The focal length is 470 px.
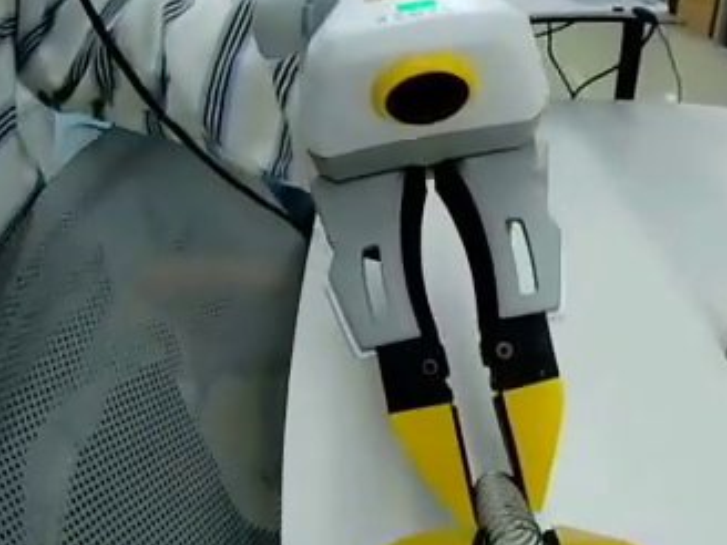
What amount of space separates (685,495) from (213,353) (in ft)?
0.94

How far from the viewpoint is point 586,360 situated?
25.3cm

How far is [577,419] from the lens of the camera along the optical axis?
0.23 m

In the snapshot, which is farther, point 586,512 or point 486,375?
point 486,375

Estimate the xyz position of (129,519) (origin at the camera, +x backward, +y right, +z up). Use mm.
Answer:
(-185, -123, -109)

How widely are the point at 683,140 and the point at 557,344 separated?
363 mm

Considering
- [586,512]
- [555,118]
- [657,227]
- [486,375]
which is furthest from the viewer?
[555,118]

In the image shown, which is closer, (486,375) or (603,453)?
(603,453)

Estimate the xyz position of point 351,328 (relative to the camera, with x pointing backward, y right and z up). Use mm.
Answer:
(-154, -4, -18)

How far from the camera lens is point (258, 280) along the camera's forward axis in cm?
34.0

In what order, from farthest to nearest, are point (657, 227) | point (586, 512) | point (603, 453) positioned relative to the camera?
point (657, 227) > point (603, 453) > point (586, 512)

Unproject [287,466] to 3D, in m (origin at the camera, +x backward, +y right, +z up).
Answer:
(-0.245, -0.047, -0.104)

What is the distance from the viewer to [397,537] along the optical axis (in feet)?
0.66

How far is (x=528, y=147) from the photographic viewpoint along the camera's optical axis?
15.2 centimetres

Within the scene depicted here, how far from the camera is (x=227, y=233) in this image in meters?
0.33

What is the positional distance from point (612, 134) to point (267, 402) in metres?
0.45

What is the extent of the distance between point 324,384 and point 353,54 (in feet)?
0.70

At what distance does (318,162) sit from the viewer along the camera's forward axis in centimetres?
15.2

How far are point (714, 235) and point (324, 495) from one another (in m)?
0.36

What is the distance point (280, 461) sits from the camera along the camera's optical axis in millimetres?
279

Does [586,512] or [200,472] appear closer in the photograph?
[586,512]

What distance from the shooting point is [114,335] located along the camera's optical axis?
0.762ft

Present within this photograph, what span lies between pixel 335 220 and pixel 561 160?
1.130ft
